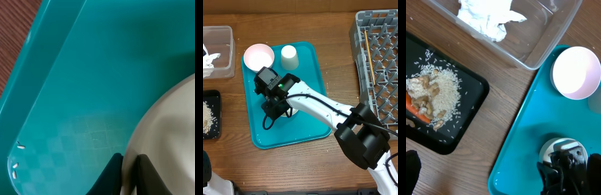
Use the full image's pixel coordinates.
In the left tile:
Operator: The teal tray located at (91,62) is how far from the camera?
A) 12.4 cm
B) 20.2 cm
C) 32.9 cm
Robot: A)
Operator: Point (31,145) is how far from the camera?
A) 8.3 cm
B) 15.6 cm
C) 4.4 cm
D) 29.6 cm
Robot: B)
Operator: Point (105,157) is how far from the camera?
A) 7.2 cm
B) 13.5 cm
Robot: B)
